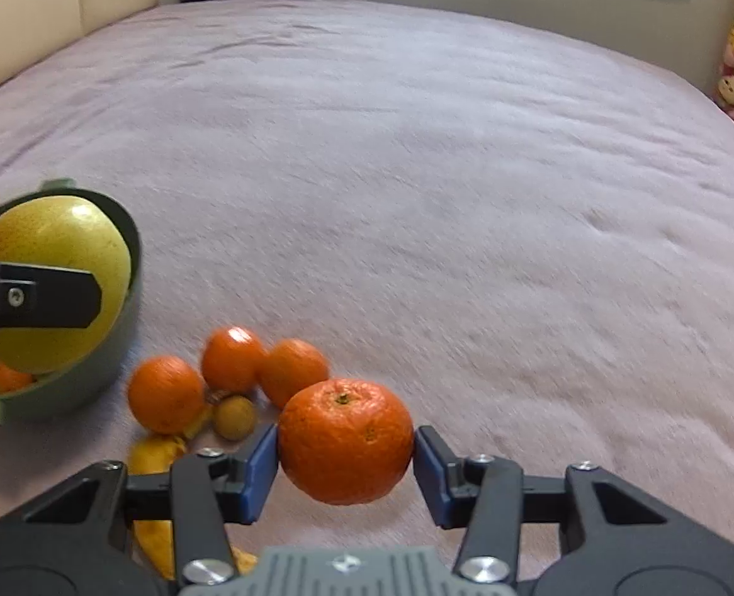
Operator: Please report the distance between the lens and the point at <389, 26>. Answer in a sentence.
Robot: The depth is 42.2 inches.
Operator: Estimate depth: the point at <685, 502>. Tell me briefly.
Robot: Close to 10.0 inches.
Operator: How far is it from the point at <430, 363> over to the point at <389, 26>? Tell me briefly.
Robot: About 41.2 inches.
